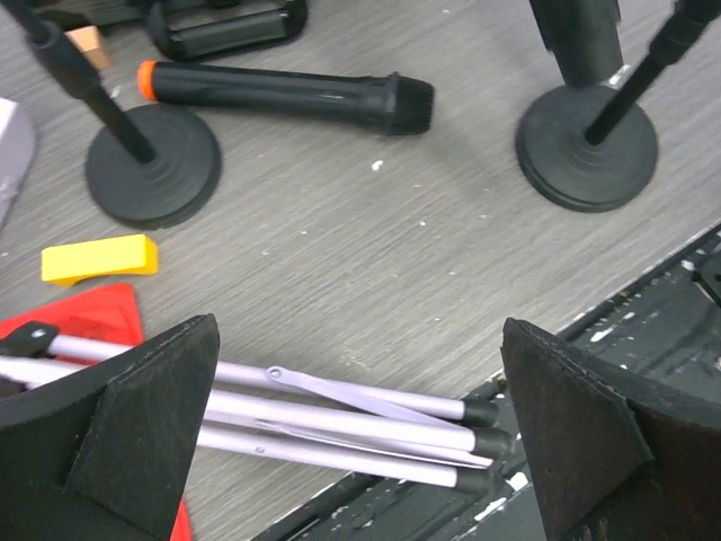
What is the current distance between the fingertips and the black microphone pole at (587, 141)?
The fingertips are 0.324 metres from the black microphone pole at (587, 141).
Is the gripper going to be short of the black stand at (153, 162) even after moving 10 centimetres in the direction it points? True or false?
true
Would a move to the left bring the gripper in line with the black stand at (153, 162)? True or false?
true
